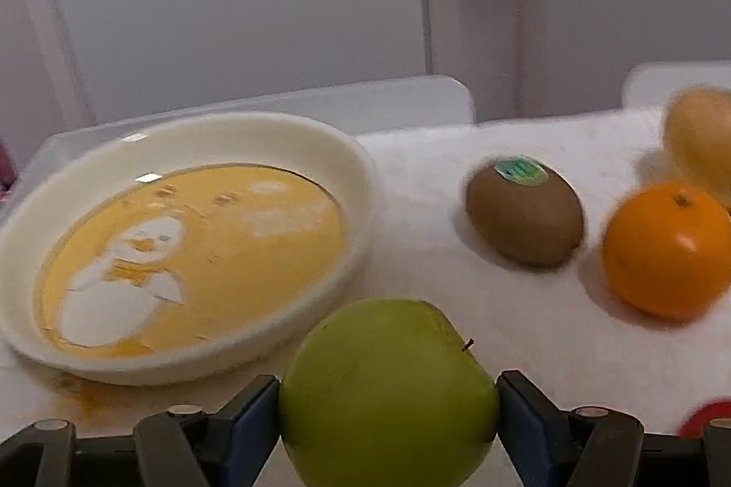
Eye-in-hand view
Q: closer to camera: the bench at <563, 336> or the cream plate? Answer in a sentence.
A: It looks like the bench is nearer.
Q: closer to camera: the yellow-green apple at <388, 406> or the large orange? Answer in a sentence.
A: It looks like the yellow-green apple is nearer.
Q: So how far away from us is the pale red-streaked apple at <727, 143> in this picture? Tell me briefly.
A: Somewhere near 10.4 in.
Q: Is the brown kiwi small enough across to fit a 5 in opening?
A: yes
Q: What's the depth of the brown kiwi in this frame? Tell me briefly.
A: Approximately 10.4 in.
